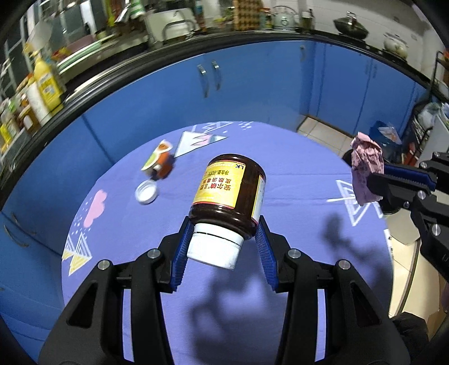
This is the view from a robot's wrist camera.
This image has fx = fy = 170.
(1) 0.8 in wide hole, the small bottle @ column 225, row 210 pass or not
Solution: no
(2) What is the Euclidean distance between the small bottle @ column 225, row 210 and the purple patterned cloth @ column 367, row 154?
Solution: about 11.1 cm
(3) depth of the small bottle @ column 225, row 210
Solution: about 9.0 cm
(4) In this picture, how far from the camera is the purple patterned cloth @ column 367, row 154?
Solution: about 9.4 cm
